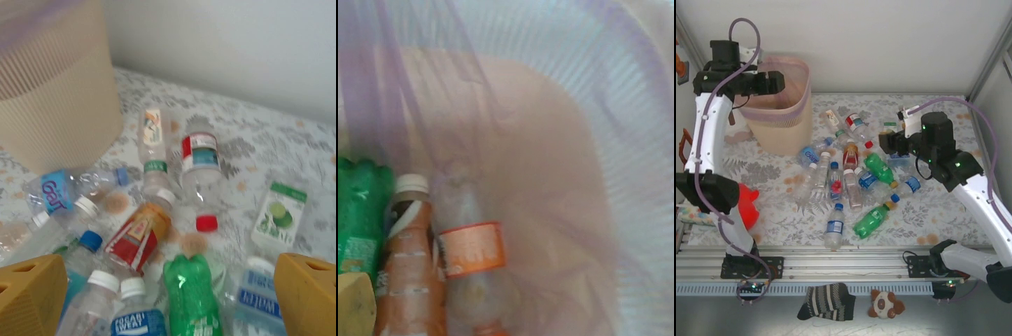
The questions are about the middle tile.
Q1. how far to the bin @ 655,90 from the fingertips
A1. Distance is 14.3 cm.

